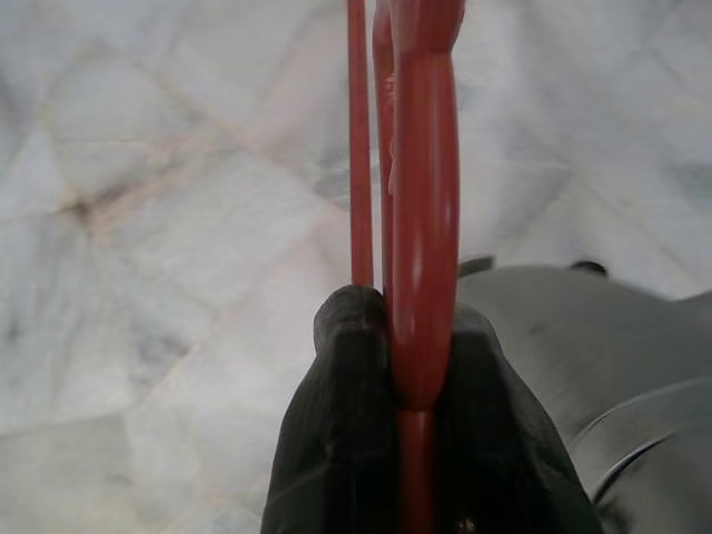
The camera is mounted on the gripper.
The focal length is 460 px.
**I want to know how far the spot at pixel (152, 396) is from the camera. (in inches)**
27.3 inches

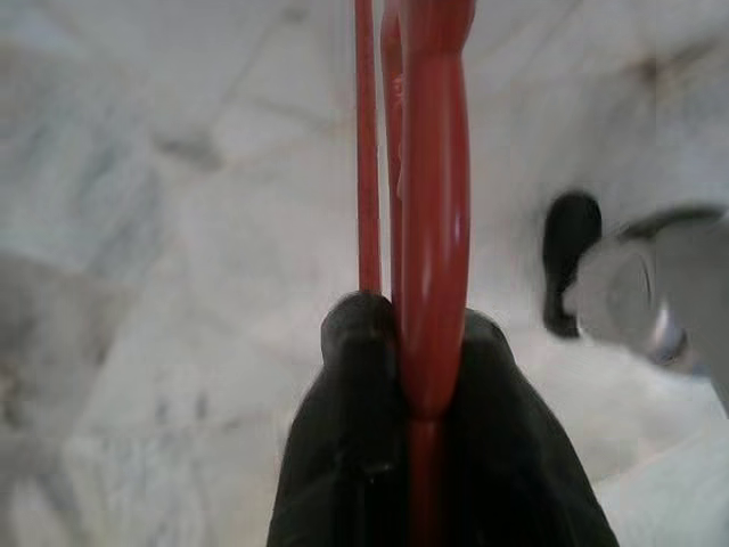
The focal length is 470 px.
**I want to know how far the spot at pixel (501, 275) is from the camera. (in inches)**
25.1 inches

